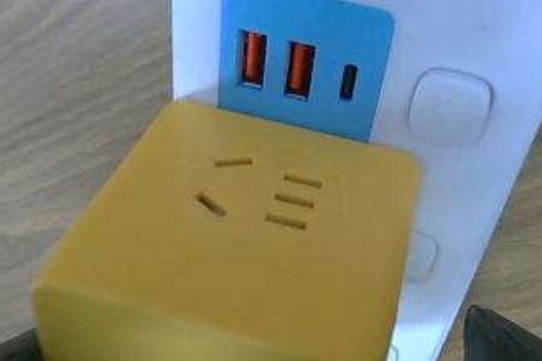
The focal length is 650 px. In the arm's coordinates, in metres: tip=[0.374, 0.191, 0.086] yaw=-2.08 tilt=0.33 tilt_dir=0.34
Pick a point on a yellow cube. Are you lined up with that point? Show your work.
Yellow cube: pixel (214, 304)
Going straight down, the gripper lands at: (273, 326)
Error right in the image ≈ 0.001 m
Error up in the image ≈ 0.036 m
Image right, in the arm's axes = (cos(yaw), sin(yaw)) = (cos(-2.08), sin(-2.08)) = (-0.487, -0.873)
Image up, in the arm's axes = (-sin(yaw), cos(yaw)) = (0.873, -0.487)
Move = error right * image right + error up * image up = 0.001 * (-0.487, -0.873) + 0.036 * (0.873, -0.487) = (0.031, -0.018) m
Target = tip + move = (0.374, 0.191) + (0.031, -0.018) = (0.405, 0.173) m
Distance to move = sqrt(0.031^2 + (-0.018)^2) = 0.036 m
Lined up (within 0.02 m)? 0.036 >= 0.02, so no
